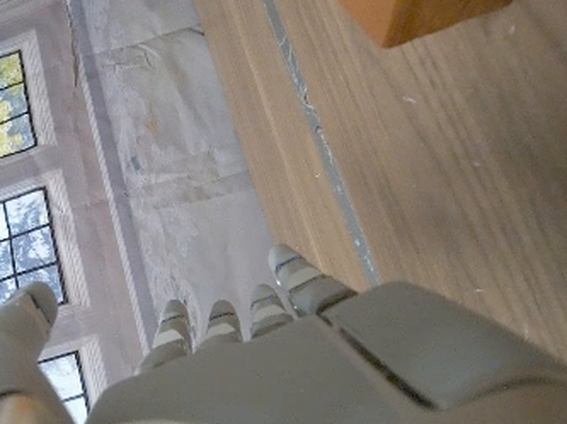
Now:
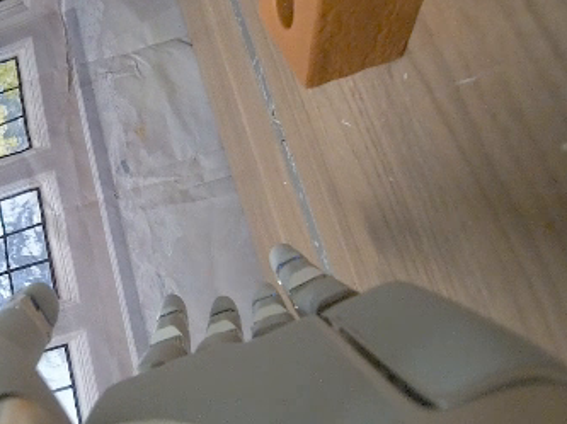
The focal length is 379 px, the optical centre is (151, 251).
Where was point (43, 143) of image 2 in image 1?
[49, 140]
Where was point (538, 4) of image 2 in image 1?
out of view
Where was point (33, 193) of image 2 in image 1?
[39, 192]
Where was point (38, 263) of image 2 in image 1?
[45, 266]
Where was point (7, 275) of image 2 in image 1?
[14, 278]
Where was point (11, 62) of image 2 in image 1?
[14, 55]
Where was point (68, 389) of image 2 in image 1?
[81, 397]
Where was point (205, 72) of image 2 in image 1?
[219, 61]
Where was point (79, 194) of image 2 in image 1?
[87, 193]
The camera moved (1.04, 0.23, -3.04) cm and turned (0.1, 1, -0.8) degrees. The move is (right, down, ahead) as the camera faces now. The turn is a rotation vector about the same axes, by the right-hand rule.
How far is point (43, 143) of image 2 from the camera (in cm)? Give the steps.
Match in image 1: (49, 140)
Lens distortion: small, but non-square pixels can throw off triangulation
Depth ≈ 62.9 cm
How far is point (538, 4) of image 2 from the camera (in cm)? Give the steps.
Match in image 1: out of view, so can't triangulate
Depth ≈ 9.6 cm
